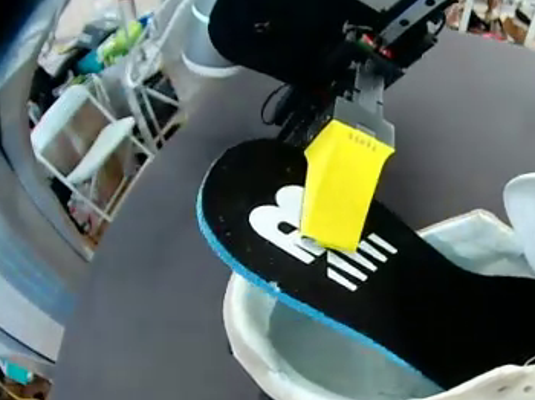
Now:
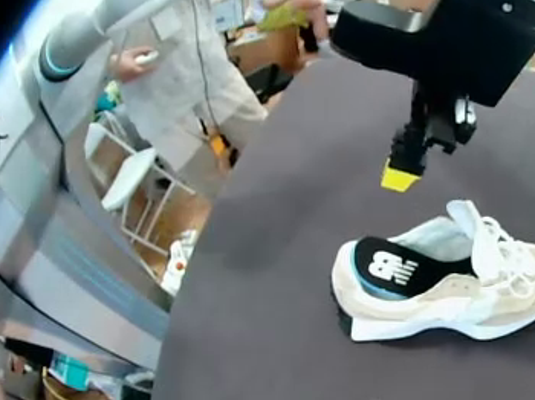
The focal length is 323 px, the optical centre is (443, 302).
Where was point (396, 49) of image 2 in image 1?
moved
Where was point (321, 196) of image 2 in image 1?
hidden
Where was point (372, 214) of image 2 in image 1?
hidden
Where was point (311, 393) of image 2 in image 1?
out of view
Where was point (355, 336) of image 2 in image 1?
out of view
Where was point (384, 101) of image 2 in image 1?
hidden
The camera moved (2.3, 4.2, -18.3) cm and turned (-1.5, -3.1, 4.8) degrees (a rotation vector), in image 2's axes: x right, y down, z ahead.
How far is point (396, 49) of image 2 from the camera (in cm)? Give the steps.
Match in image 1: it moved, so can't triangulate
Estimated depth ≈ 13.4 cm
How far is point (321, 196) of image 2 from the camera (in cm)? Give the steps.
Match in image 1: hidden, so can't triangulate
Estimated depth ≈ 46.9 cm
